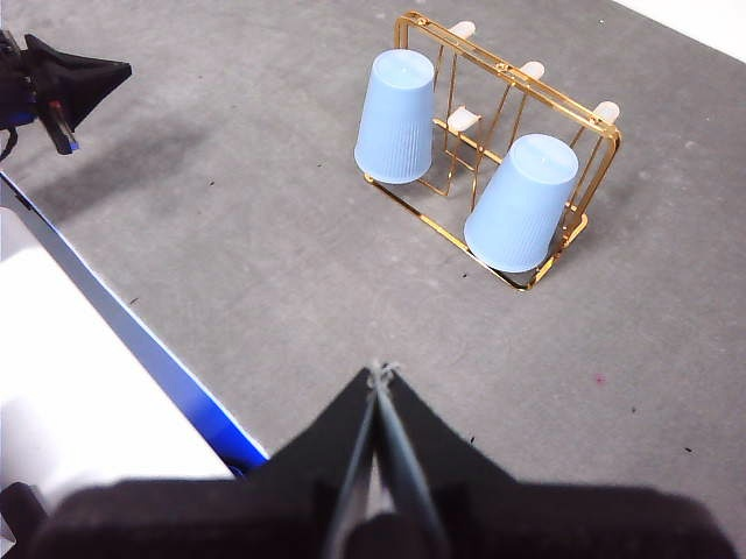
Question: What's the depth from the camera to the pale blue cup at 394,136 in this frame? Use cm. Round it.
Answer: Maybe 49 cm.

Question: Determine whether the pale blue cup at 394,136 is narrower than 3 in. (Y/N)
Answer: Y

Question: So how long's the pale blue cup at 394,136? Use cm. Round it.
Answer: around 12 cm

